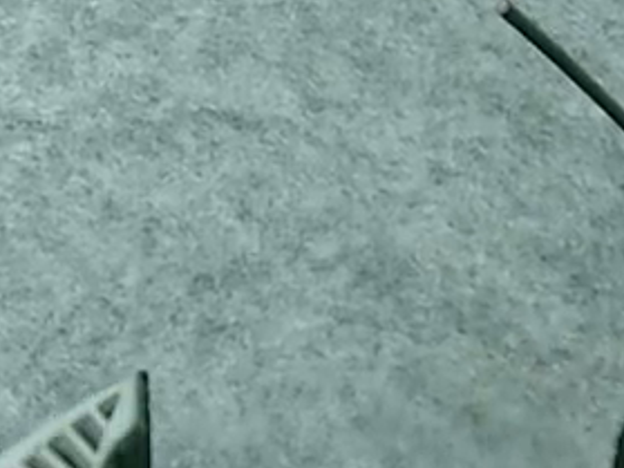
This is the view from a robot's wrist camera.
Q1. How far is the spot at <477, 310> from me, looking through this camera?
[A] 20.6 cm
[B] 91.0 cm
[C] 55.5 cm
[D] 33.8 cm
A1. A

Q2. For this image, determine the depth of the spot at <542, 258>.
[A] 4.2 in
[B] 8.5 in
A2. B

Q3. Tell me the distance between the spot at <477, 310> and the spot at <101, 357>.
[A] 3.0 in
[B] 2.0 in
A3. A

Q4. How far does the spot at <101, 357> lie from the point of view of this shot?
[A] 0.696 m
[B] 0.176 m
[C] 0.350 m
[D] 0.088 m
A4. B

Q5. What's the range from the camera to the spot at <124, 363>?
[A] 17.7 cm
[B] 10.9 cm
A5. A

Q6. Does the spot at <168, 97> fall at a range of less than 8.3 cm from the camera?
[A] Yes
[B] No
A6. B

